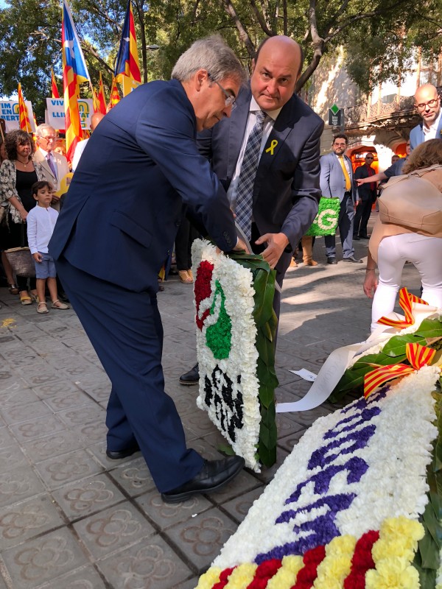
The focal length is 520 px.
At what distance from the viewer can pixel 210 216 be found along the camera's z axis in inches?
80.0

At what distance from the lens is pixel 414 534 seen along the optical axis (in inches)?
54.0

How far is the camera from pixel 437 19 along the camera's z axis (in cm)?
1609

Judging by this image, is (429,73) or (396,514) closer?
(396,514)

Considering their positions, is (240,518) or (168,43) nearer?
(240,518)

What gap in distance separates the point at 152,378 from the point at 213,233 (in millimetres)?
686

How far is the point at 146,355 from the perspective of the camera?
2.29m

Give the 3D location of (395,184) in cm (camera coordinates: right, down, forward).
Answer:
(115, -72, 341)

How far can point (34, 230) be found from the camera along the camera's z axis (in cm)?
593

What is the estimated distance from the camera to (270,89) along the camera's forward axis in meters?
2.67

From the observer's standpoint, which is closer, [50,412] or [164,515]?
[164,515]

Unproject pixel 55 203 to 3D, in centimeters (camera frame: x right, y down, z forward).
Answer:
(-211, -116, 663)

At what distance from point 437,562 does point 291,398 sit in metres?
2.04

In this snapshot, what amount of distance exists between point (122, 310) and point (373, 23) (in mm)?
15237

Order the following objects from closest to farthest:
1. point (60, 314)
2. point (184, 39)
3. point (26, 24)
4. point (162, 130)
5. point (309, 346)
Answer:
1. point (162, 130)
2. point (309, 346)
3. point (60, 314)
4. point (184, 39)
5. point (26, 24)

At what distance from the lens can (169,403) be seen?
2314mm

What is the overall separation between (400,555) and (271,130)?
2.17m

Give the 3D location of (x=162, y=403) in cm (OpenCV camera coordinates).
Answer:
(-26, 48, 228)

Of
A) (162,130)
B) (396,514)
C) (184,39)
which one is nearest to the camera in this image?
(396,514)

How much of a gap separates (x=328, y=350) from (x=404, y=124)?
27.5 m

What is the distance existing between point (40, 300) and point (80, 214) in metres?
4.24

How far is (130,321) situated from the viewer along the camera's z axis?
2234 millimetres

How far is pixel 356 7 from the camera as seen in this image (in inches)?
610
